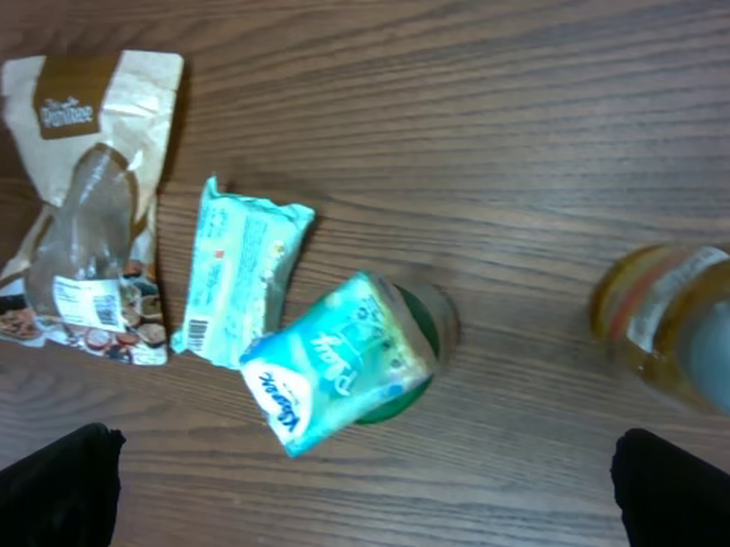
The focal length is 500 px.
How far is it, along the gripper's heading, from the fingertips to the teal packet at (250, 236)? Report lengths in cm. 21.7 centimetres.
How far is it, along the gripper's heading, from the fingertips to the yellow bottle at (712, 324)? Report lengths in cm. 3.0 centimetres.
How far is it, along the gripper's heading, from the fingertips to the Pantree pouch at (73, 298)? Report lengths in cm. 22.5 centimetres.
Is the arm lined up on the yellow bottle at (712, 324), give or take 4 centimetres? No.
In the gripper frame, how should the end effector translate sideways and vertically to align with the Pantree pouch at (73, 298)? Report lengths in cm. Left by 21.1 centimetres and down by 8.6 centimetres.
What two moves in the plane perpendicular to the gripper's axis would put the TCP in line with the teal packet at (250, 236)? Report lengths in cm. Left by 8.2 centimetres and down by 3.7 centimetres.
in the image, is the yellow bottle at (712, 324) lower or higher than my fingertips Higher.
